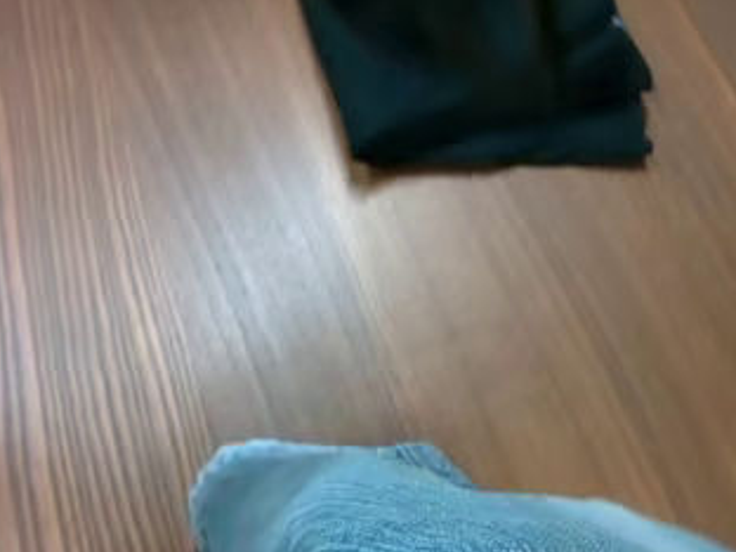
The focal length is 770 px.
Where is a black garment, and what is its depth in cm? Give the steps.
Location: (484, 67)
Opposite edges: (314, 41), (631, 41)
Apparent size = 631 - 314 = 317 px
Actual size ~ 24.2 cm
Distance = focal length * actual size / apparent size = 770 * 24.2 / 317 = 58.8 cm
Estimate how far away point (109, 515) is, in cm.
45.3
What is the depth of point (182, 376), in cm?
49.1
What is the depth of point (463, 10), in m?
0.585
